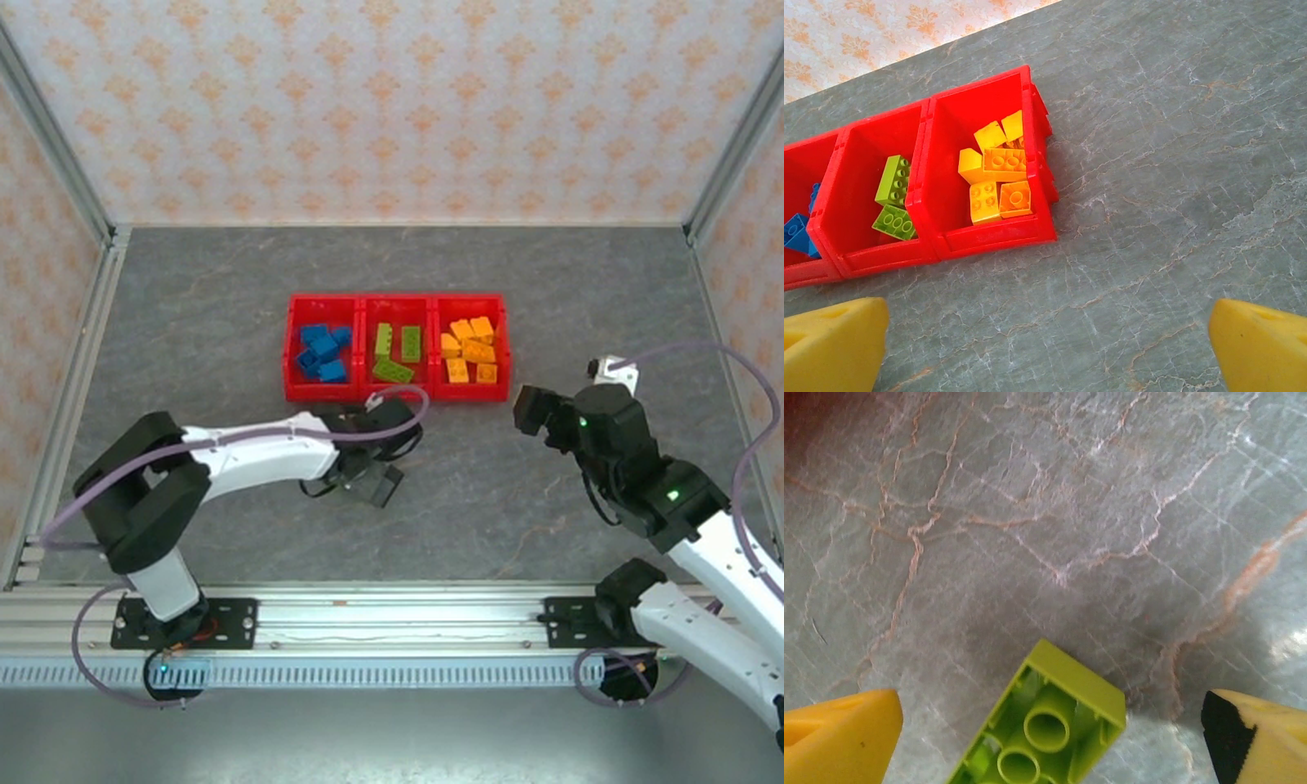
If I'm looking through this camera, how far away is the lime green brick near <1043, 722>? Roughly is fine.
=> 4 inches
